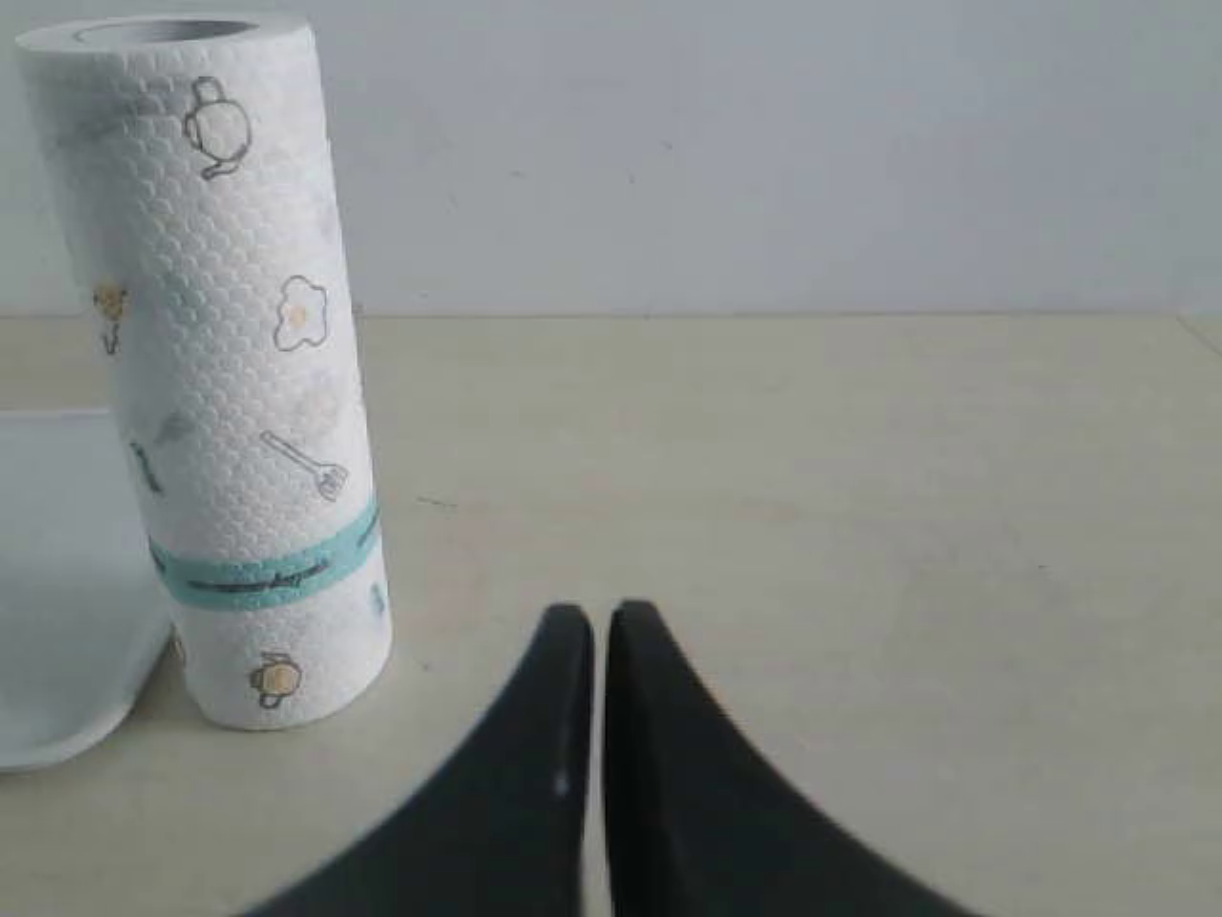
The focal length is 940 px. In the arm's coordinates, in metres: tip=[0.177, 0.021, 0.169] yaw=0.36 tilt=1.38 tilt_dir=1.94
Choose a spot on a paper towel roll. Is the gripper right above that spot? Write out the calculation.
Paper towel roll: at (180, 125)
Spot straight below the gripper: below the picture
Offset right in the picture ≈ -0.113 m
Offset up in the picture ≈ 0.178 m
Picture right, in the arm's axes = (cos(yaw), sin(yaw)) = (cos(0.36), sin(0.36)) = (0.936, 0.352)
Picture up, in the arm's axes = (-sin(yaw), cos(yaw)) = (-0.352, 0.936)
Move = offset right * picture right + offset up * picture up = -0.113 * (0.936, 0.352) + 0.178 * (-0.352, 0.936) = (-0.168, 0.127) m
Goal = tip + move = (0.177, 0.021) + (-0.168, 0.127) = (0.009, 0.148) m
Distance to move = sqrt((-0.168)^2 + 0.127^2) = 0.211 m
Lined up (within 0.02 m)? 0.211 >= 0.02, so no
